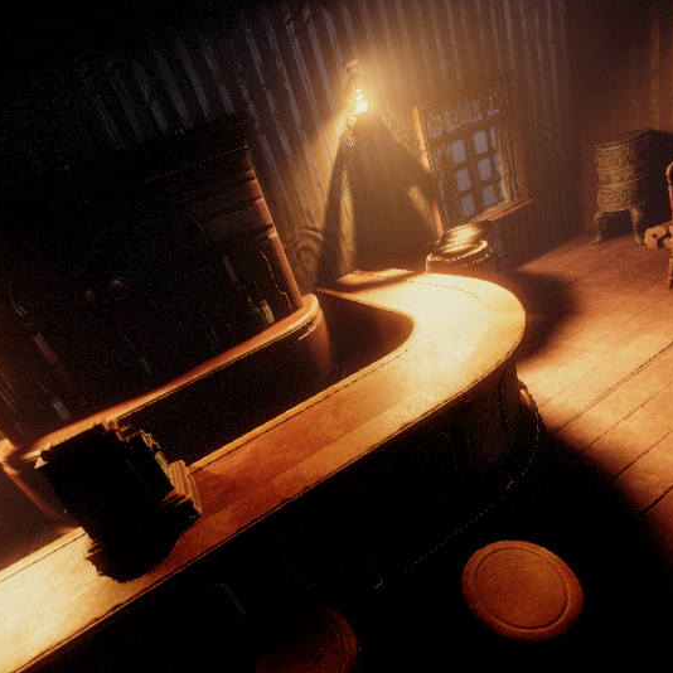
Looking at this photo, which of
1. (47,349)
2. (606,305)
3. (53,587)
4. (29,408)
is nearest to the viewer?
(53,587)

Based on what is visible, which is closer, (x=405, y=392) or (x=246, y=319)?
(x=405, y=392)

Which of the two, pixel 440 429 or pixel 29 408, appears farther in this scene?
pixel 29 408

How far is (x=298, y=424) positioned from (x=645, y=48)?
6.16m

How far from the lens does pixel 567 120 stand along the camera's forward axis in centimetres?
607

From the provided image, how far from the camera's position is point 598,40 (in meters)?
5.47

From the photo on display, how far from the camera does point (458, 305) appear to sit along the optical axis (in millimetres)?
3129

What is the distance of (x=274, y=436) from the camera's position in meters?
2.30

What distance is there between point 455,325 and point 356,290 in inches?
65.0

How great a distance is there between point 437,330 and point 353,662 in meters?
1.99

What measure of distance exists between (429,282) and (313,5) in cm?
306

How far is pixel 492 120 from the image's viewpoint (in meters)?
5.41

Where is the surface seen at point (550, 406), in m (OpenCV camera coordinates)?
(1.68, 0.56, 3.26)

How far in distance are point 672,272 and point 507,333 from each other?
290 centimetres

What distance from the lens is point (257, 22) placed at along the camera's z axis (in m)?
3.97

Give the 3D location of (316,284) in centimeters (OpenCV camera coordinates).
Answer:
(-24, -62, 483)

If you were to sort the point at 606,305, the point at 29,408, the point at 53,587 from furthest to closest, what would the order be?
the point at 606,305 > the point at 29,408 > the point at 53,587

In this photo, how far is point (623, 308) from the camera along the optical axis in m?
4.24

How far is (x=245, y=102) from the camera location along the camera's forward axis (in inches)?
160

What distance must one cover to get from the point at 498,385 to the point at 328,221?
2.97 meters

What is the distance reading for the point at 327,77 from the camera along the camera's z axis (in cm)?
438

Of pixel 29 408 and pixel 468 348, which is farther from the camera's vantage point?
pixel 29 408

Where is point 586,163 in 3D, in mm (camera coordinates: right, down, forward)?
(3657, -2530, 6221)
